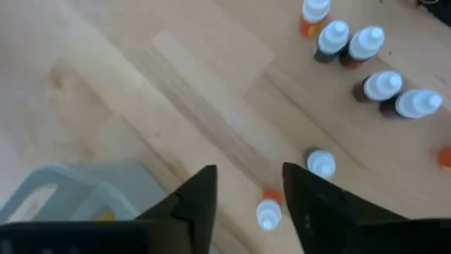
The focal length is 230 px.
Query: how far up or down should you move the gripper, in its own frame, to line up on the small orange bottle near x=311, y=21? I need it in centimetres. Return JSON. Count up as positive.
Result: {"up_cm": 7.1}
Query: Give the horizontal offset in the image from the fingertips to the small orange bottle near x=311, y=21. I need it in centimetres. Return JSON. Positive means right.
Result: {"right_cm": 4.7}
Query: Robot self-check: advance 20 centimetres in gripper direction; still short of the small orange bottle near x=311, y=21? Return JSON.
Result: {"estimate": false}
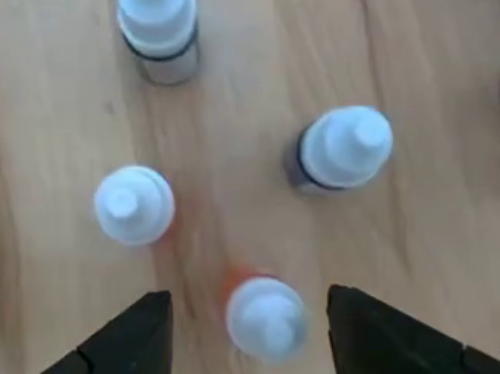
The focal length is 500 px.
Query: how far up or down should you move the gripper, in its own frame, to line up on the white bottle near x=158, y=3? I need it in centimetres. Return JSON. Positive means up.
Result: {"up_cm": 6.1}
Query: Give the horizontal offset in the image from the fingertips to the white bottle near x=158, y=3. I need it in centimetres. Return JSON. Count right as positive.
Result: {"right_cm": -1.9}
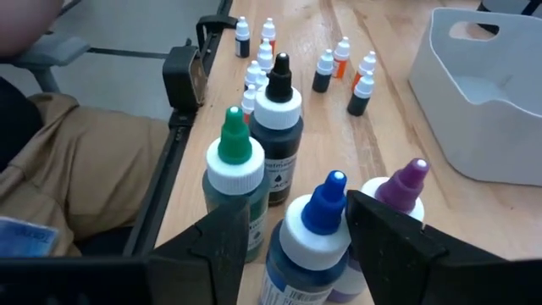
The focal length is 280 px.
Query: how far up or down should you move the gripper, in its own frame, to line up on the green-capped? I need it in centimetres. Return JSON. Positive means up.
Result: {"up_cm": 1.7}
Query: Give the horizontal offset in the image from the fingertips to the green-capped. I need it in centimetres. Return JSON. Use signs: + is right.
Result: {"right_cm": -2.7}
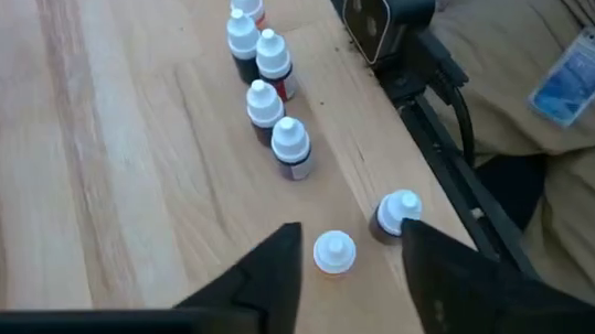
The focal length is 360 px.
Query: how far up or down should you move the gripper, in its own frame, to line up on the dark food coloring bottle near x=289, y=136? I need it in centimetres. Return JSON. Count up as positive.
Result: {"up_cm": 1.5}
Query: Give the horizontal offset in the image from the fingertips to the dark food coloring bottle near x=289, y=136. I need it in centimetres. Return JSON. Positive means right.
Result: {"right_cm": -2.2}
